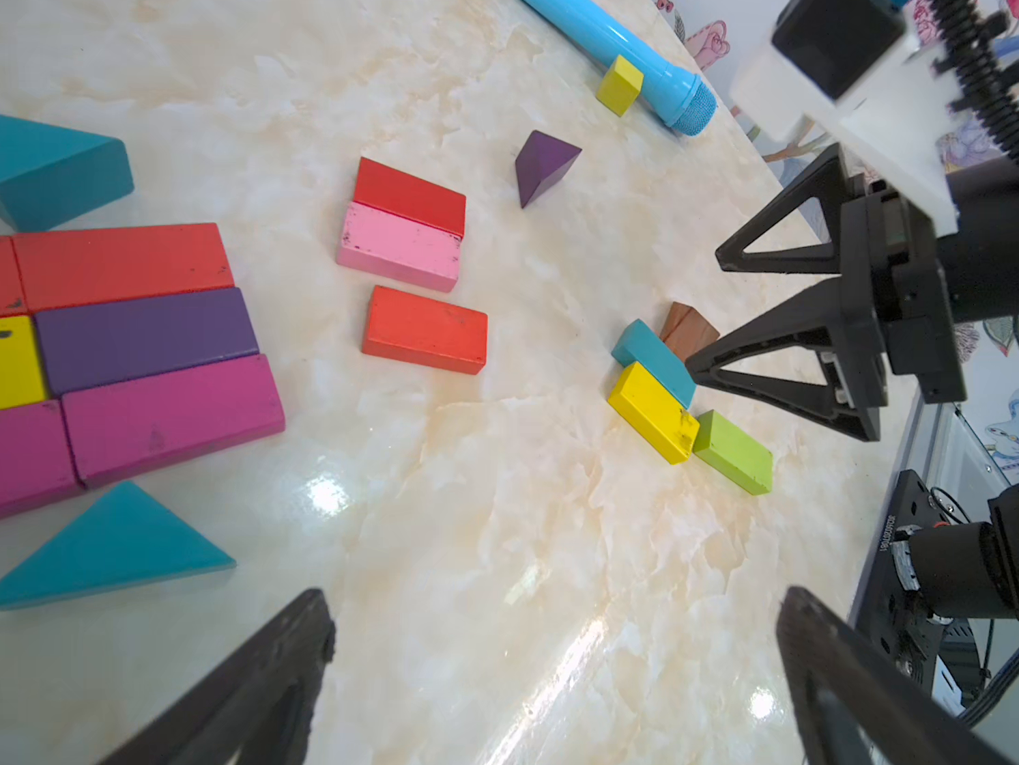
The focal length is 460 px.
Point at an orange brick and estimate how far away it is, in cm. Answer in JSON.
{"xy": [425, 330], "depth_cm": 22.8}
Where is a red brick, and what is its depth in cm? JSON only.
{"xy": [411, 196], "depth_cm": 25.6}
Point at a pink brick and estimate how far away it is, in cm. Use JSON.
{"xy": [401, 248], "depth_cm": 24.2}
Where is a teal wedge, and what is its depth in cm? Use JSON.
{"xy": [22, 162], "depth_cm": 15.8}
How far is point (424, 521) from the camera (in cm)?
20.9
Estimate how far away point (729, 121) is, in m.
0.559
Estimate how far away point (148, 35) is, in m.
0.229
